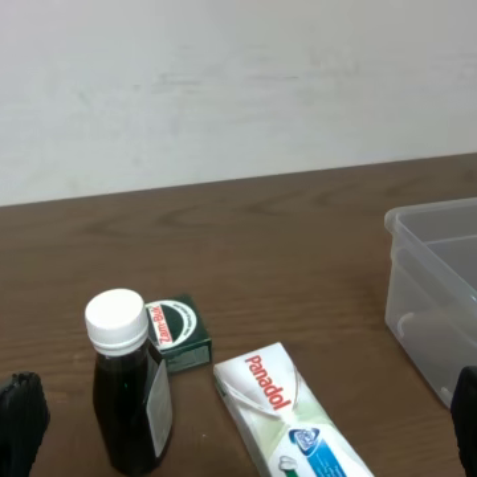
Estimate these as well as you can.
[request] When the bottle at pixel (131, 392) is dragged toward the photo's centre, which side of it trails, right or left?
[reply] left
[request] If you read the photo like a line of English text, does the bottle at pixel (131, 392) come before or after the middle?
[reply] before
